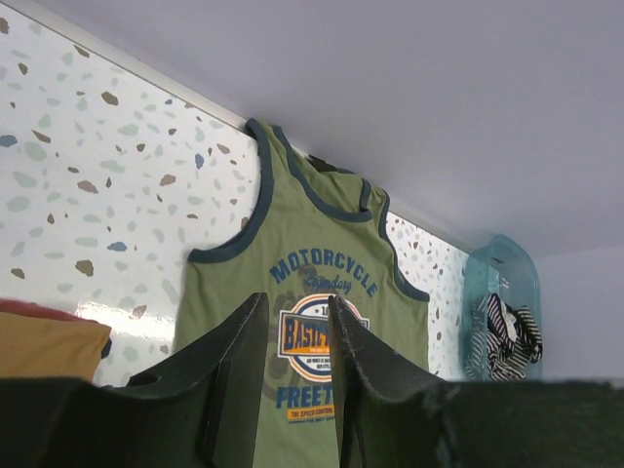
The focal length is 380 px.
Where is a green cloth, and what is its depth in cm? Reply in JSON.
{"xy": [313, 243], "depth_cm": 60.2}
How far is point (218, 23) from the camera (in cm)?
42.8
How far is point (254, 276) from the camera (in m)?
0.523
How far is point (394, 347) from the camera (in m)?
0.674
